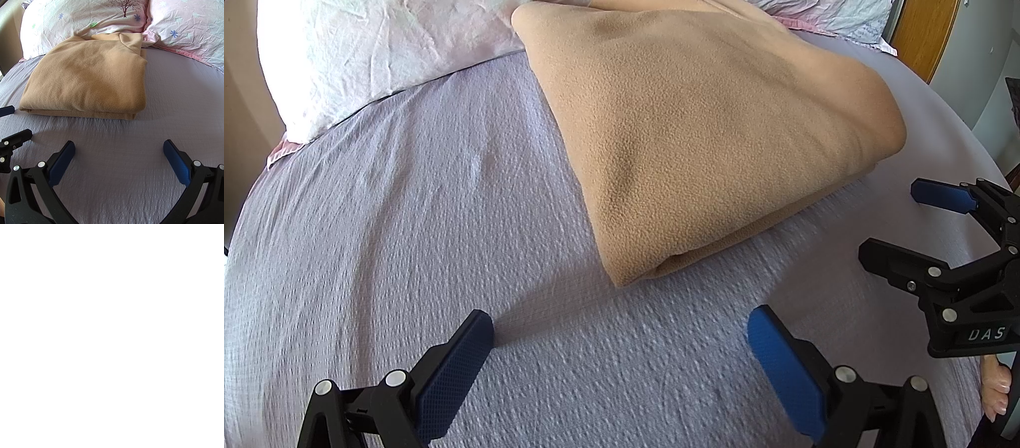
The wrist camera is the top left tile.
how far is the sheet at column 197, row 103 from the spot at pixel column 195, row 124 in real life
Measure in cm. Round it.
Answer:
About 5 cm, straight-line.
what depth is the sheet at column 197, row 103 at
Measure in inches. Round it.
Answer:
6 in, roughly.
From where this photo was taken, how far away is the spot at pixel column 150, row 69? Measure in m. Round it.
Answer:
Estimated at 0.20 m.
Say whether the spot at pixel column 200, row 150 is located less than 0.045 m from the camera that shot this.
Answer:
Nope.
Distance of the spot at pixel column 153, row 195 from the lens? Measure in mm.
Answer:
I'd estimate 80 mm.
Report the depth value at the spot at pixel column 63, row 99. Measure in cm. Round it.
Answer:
Somewhere near 11 cm.
